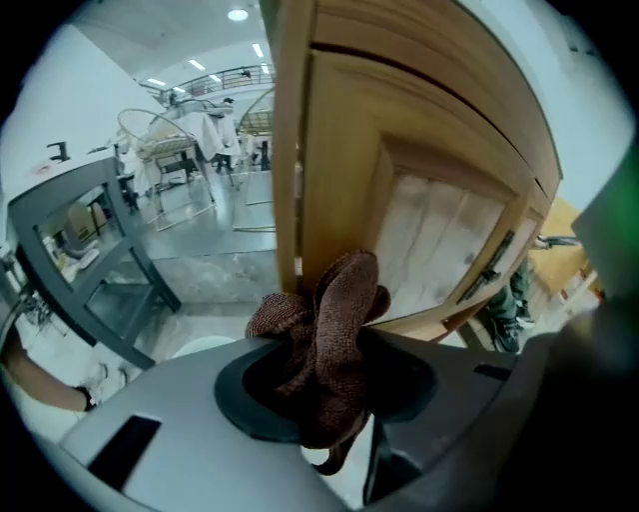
How far back from the lens is the spot at (447, 295), in inches?
Depth: 6 in.
How far back from the lens is the spot at (234, 337), in inches?
Maybe 20 in.
depth from camera for the brown woven cloth near (328, 321)
(Unit: inches)
Approximately 3 in.
